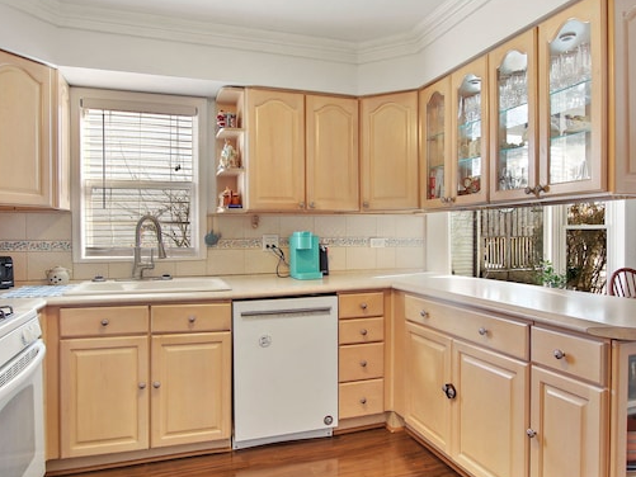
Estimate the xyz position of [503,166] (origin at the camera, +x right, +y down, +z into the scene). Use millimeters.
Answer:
(937, -363, 2211)

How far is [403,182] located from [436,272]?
77 cm

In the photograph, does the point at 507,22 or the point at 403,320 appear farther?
the point at 403,320

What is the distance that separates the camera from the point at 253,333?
2.33 metres

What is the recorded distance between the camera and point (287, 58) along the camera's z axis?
2.74 metres

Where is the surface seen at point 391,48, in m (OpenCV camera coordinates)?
(0.48, -1.25, 2.86)

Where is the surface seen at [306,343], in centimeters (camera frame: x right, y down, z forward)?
(-6, 58, 243)

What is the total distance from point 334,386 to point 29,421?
146 cm

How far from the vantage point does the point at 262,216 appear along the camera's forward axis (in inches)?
119

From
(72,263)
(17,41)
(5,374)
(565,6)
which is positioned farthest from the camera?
(72,263)

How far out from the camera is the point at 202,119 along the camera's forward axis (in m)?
2.93

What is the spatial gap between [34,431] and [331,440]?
148 cm

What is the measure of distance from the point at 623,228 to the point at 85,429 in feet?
16.1

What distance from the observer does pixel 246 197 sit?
2.67 m

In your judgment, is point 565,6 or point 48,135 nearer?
point 565,6

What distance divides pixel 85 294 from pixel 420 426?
1875 mm

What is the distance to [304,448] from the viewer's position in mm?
2408

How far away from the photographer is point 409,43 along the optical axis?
2833 millimetres

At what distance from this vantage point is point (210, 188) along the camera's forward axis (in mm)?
2946

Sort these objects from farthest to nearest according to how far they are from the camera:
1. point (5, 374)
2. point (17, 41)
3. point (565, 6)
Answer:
point (17, 41), point (565, 6), point (5, 374)

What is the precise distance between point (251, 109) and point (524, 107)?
5.00ft

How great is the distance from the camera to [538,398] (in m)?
1.61

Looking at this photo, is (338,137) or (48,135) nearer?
(48,135)
